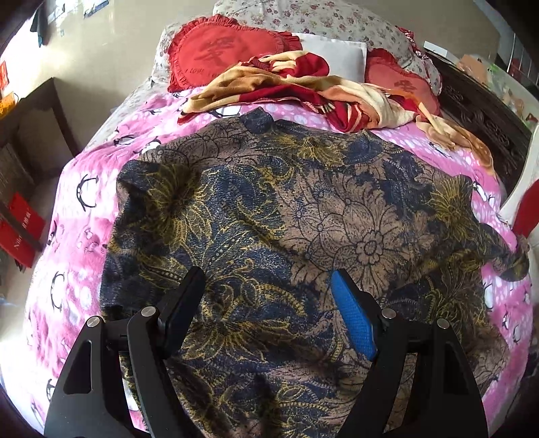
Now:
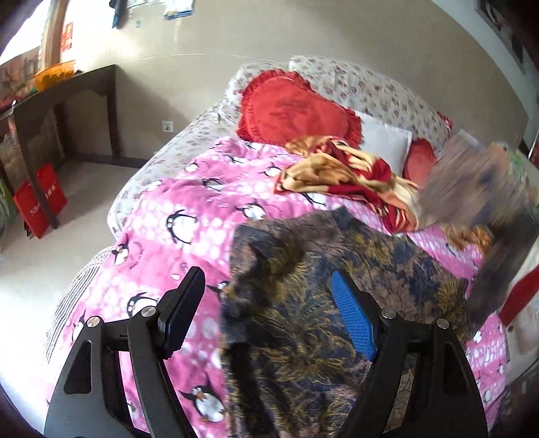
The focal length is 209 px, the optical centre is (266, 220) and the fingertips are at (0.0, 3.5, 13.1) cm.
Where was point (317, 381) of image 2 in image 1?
[244, 358]
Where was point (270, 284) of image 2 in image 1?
[164, 225]
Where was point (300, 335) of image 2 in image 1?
[207, 289]
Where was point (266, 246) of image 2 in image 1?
[138, 176]
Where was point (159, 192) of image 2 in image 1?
[70, 168]
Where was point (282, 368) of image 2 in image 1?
[185, 340]
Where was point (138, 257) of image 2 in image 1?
[60, 239]
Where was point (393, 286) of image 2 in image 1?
[353, 195]
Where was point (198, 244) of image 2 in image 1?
[100, 203]
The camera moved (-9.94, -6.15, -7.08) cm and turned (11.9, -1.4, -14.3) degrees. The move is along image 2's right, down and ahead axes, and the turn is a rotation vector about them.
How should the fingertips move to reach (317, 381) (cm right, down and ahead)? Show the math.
Same point in image 1: (244, 358)
Lens distortion: too large to triangulate
Depth by eye ≈ 18.0 cm
Right of the camera ≈ 5.8 cm
Down from the camera ≈ 18.3 cm
From the fingertips = (right, down, depth) - fingertips = (5.8, 18.3, 18.0) - (0.0, 3.5, 13.1) = (5.8, 14.8, 4.9) cm
Would closing now pinch that exact spot? no
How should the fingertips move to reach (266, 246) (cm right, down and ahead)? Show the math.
Same point in image 1: (138, 176)
Lens distortion: too large to triangulate
Depth by eye ≈ 23.8 cm
Right of the camera = (x - centre x) * depth / focal length = (266 - 266) * 23.8 / 209 = 0.0 cm
Down from the camera = (y - centre y) * depth / focal length = (246 - 220) * 23.8 / 209 = 3.0 cm
From the fingertips = (right, down, depth) - fingertips = (0.0, 3.0, 23.8) - (0.0, 3.5, 13.1) = (0.0, -0.5, 10.7) cm
Would closing now pinch that exact spot? no
